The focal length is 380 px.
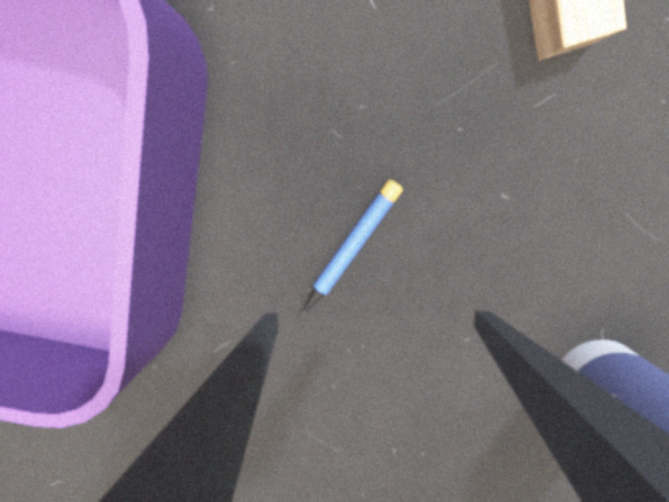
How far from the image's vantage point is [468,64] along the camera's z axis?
0.20 metres

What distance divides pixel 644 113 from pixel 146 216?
0.840 feet

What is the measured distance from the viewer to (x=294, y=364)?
0.24 meters

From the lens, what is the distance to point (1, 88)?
0.20m

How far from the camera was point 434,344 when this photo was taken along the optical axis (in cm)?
23.4

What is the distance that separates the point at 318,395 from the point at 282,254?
96mm

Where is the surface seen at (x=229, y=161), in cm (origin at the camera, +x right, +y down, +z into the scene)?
(-5.9, -5.0, 21.1)

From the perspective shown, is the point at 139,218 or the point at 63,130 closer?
the point at 139,218

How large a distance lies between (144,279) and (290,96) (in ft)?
0.39

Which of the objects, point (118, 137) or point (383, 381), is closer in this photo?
point (118, 137)

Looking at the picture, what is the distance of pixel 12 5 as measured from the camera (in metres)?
0.19

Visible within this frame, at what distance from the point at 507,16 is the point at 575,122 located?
0.07 meters

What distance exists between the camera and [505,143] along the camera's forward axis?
20.6cm

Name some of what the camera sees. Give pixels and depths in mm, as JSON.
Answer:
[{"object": "pen", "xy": [353, 242], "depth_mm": 211}]

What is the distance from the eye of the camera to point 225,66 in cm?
20.0

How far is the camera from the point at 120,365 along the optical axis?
0.561ft

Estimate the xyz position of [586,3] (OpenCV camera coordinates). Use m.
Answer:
(0.112, -0.110, 0.168)

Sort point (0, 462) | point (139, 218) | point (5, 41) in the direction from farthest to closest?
point (0, 462)
point (5, 41)
point (139, 218)
